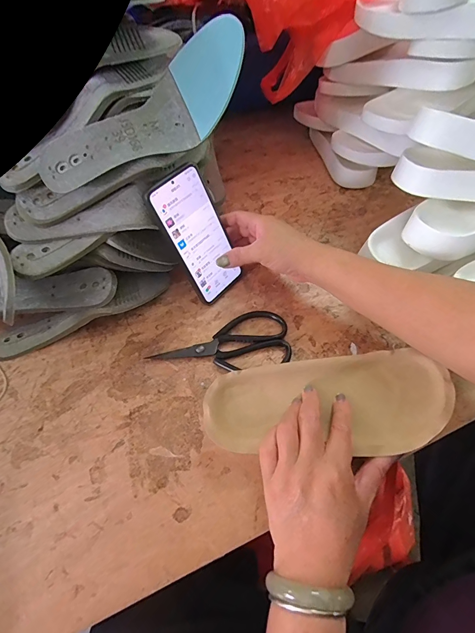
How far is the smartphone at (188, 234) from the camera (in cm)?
41.6
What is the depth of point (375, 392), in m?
0.330
